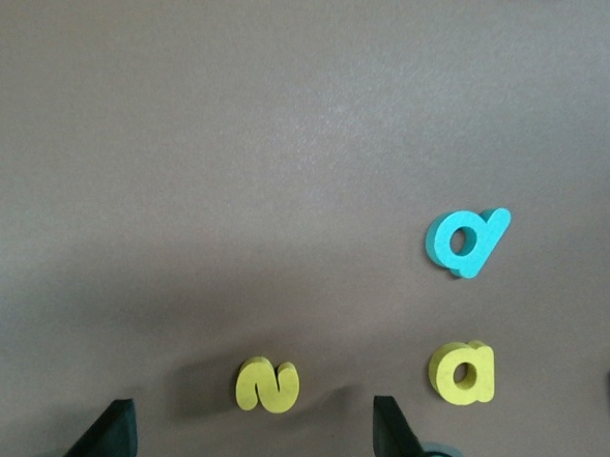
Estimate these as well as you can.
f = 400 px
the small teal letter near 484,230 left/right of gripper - Right
